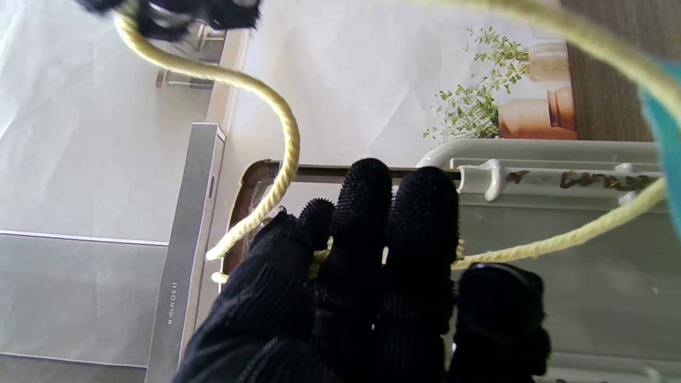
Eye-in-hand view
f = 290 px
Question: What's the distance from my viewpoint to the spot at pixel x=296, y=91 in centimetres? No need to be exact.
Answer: 47 centimetres

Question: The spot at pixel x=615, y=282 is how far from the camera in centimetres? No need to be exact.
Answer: 16 centimetres

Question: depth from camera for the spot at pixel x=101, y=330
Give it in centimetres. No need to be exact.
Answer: 41 centimetres

